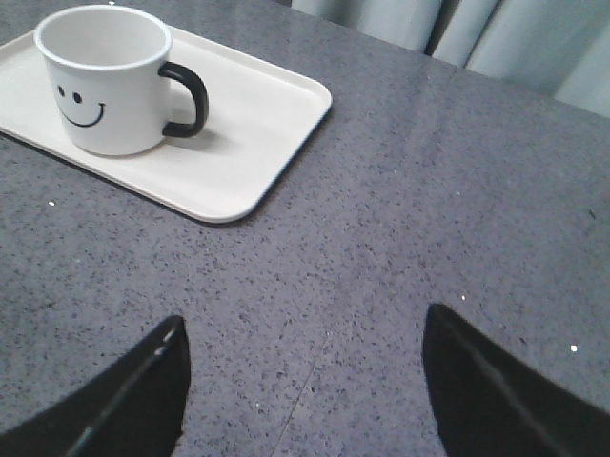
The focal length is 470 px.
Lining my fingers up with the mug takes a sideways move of 173 mm left.
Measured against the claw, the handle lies left.
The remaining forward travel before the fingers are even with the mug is 328 mm.
